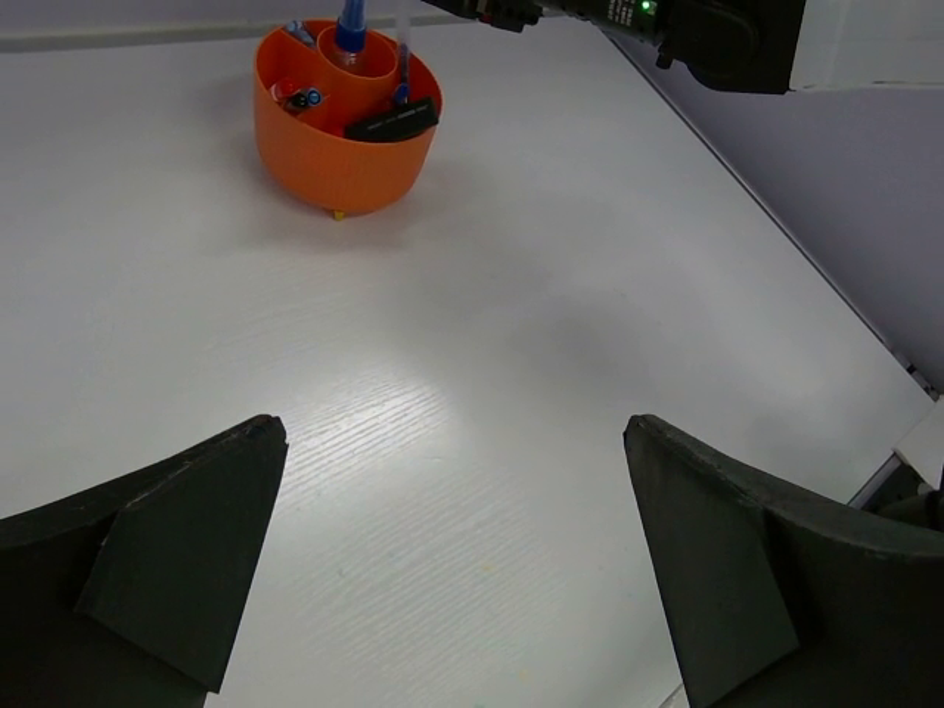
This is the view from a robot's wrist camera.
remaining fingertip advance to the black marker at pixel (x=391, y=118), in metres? 0.329
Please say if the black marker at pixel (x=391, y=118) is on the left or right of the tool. left
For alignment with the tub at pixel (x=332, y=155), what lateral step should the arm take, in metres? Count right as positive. -0.101
